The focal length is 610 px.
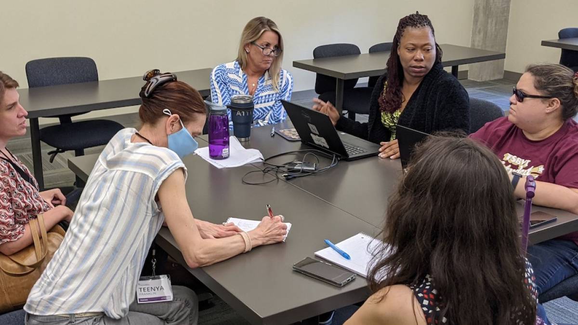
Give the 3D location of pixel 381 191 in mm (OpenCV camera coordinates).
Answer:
(356, 113, 2354)

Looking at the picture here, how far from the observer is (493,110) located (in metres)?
3.06

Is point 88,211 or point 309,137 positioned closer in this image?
point 88,211

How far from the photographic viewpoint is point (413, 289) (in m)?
1.27

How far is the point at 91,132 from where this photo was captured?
13.4 ft

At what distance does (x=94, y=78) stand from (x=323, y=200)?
2848 mm

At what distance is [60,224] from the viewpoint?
2396 mm

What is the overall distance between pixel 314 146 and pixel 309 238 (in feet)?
3.34

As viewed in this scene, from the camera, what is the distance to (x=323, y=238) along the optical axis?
1.93 metres

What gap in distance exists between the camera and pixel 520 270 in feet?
4.30

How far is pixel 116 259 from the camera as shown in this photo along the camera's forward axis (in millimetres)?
1811

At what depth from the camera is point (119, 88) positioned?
14.0ft

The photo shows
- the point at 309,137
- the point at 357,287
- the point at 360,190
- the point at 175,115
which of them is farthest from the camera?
the point at 309,137

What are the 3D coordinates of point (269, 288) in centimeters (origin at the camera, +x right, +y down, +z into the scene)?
(-5, 33, 162)

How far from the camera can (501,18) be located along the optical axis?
8.25 meters

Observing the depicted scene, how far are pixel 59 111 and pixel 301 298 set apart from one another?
8.55 ft

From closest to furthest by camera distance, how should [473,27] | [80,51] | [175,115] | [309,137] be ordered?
[175,115] → [309,137] → [80,51] → [473,27]

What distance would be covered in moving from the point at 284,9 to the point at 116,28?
1.92 m

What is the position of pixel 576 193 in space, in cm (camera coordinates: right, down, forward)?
(99, 11, 211)

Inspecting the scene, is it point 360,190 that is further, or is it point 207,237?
point 360,190

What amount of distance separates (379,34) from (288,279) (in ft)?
21.0

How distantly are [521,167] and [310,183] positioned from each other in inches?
32.0
